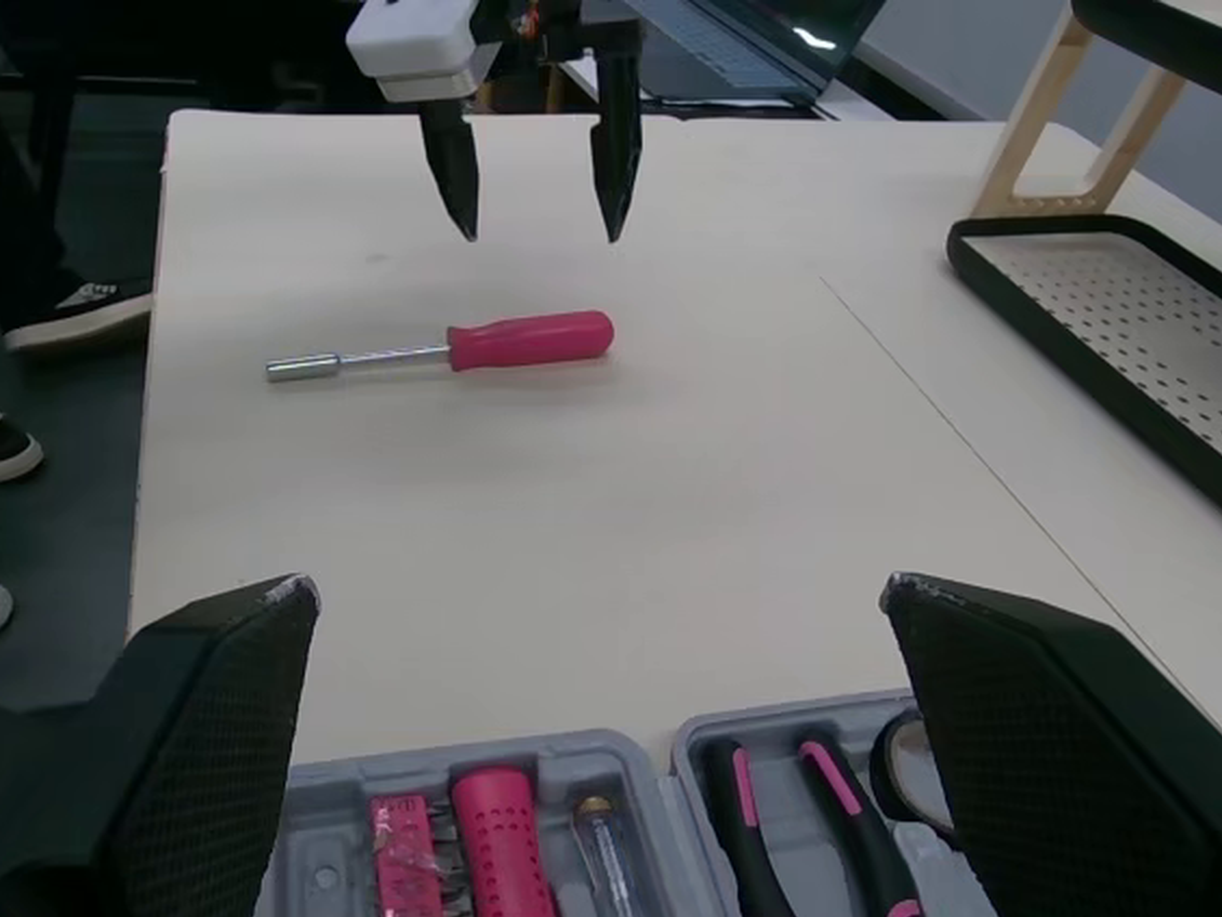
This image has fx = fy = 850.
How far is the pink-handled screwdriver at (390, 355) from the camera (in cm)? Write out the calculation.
True size ≈ 17.1 cm
Opposite edges: (266, 369), (612, 332)
Size in pixels = √((612 − 266)² + (369 − 332)²) = 348 px
Distance from the camera = focal length × true size / size in pixels = 850 × 17.1 / 348 = 41.8 cm
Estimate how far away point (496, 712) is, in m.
0.290
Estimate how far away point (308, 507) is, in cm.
35.1
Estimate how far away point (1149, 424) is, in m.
0.419
